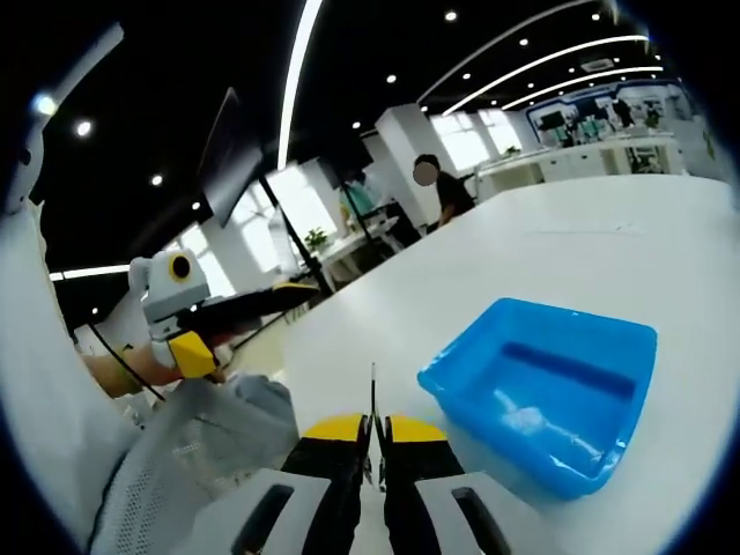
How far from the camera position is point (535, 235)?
1.397ft

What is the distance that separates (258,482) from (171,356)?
12.5 centimetres

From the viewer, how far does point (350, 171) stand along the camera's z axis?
1.702 metres

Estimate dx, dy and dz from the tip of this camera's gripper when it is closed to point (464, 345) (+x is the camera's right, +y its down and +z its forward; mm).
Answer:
(78, -18, 81)

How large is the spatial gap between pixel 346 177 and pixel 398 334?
1699 millimetres

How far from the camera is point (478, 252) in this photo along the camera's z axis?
50.1cm

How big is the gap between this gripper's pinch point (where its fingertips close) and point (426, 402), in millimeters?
122

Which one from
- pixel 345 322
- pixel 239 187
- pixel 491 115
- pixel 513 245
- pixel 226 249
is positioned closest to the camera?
pixel 513 245

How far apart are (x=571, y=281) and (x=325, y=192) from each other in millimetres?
4457

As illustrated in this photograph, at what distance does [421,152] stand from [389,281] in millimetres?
3617

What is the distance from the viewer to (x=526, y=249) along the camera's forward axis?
1.308 ft

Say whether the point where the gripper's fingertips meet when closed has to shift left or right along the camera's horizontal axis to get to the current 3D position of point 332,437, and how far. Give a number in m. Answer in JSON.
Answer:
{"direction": "left", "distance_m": 0.019}

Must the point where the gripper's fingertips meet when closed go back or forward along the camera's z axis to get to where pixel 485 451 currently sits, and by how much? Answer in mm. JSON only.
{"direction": "forward", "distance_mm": 22}

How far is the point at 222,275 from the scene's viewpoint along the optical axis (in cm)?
367.8

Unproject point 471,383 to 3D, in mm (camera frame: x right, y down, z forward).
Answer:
(94, 84, 212)

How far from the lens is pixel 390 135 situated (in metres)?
3.493

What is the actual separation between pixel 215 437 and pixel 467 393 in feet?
0.875

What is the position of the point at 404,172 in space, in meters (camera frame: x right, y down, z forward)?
(0.538, -2.177, 3.884)

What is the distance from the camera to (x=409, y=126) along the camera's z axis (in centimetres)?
320.5

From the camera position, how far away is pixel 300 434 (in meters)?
0.268

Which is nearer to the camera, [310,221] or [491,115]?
[310,221]

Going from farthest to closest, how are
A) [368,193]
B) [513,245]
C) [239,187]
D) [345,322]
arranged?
[368,193] > [239,187] > [345,322] > [513,245]

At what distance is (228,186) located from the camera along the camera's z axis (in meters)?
0.769

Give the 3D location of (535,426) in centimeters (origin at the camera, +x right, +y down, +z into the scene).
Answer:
(12.4, 9.9, 13.7)

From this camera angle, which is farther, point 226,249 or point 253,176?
point 226,249

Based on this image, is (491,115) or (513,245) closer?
(513,245)

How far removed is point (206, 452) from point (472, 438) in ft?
0.836
